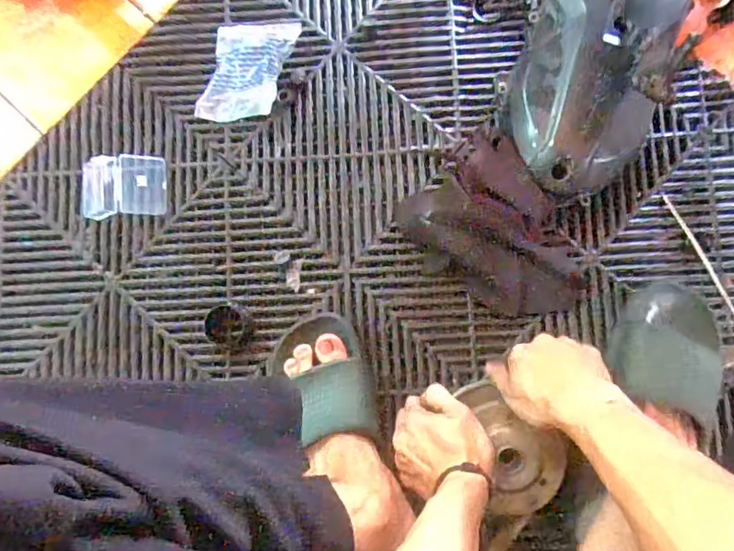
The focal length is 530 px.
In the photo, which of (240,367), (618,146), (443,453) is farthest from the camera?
(240,367)

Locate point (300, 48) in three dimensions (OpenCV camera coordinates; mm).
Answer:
(-82, -280, 656)

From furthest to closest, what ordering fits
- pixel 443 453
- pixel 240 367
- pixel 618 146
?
1. pixel 240 367
2. pixel 618 146
3. pixel 443 453

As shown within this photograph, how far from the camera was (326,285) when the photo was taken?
63.1 centimetres

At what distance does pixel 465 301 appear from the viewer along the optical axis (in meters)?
0.615

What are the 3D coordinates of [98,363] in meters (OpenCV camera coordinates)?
(-0.321, 0.106, 0.637)

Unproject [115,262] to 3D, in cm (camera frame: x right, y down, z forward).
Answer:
(-30.7, -1.6, 64.9)

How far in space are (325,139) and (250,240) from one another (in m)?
0.155

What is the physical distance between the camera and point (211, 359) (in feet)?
2.049

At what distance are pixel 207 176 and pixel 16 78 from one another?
1.104ft

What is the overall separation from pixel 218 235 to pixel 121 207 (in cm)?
12.4

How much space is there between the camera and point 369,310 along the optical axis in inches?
24.67

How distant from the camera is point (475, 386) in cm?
59.3

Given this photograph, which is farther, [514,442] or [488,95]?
[488,95]

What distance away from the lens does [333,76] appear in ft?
2.176

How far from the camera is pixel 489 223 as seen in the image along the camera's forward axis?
0.612 metres

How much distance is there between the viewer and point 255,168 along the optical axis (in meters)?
0.656

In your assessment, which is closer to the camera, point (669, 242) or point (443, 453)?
point (443, 453)

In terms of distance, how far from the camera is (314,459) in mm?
521

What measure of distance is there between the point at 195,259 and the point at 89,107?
240 millimetres

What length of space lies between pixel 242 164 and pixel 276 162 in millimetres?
42

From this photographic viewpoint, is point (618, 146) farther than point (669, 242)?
No

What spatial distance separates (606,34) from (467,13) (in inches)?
7.06
